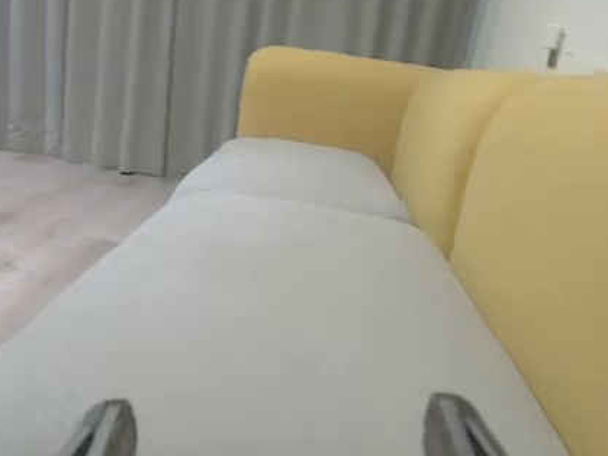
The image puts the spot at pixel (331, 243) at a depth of 1.15 meters.
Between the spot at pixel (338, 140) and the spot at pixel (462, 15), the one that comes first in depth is the spot at pixel (338, 140).
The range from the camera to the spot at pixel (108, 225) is 2.48 meters.
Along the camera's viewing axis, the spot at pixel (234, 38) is 3.50 meters out.
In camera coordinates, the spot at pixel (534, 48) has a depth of 2.37 meters.
